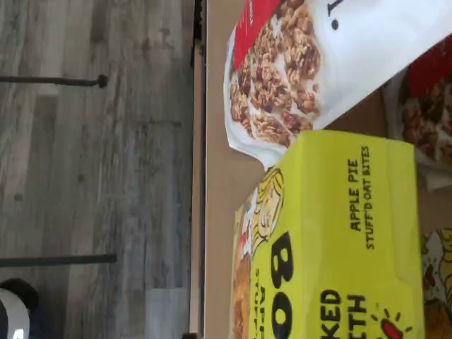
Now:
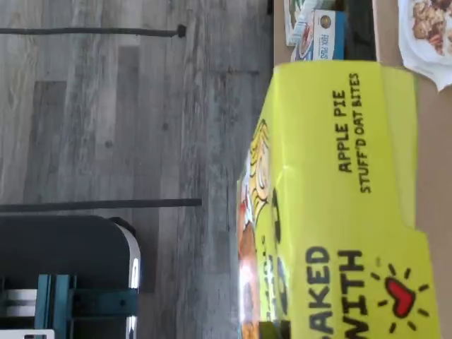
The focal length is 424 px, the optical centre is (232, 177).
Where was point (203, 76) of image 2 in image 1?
[123, 126]
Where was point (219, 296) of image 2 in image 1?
out of view
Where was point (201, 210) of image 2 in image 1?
[116, 267]
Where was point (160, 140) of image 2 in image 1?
[75, 192]
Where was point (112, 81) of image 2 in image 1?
[26, 131]
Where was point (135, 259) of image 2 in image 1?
[19, 330]
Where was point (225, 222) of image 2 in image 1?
[141, 279]
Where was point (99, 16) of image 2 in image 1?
[17, 65]
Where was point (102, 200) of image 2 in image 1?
[6, 258]
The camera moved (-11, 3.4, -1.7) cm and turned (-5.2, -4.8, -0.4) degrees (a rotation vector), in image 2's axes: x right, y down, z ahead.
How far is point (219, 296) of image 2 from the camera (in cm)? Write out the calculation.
Same point in image 1: out of view, so can't triangulate
Depth ≈ 99.9 cm
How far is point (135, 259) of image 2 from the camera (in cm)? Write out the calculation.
Same point in image 1: (19, 330)
Lens distortion: small
Corrected for the turn = (19, 330) rotated by (5.2, 4.8, 0.4) degrees = (66, 282)
Parallax in x = 66 − 135 = -69 px
Pixels from centre = 66 − 232 = -166 px
Depth = (focal length × move right − pixels from centre × move ahead) ÷ parallax = (424 × (-11) − (-166) × (-1.7)) ÷ (-69) = (-4664 − 282.2) ÷ (-69) = -4946.2 ÷ (-69) = 71.7 cm
